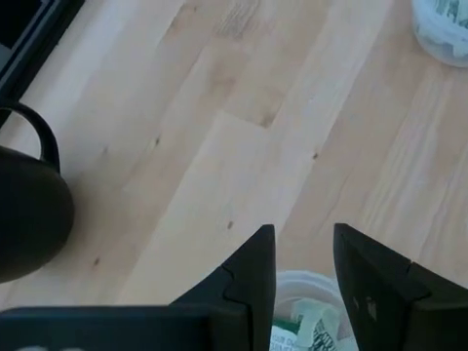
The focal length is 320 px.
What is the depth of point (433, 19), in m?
0.201
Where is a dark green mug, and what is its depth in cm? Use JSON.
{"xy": [2, 214], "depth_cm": 20.0}
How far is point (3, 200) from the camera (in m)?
0.202
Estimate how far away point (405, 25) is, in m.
0.260
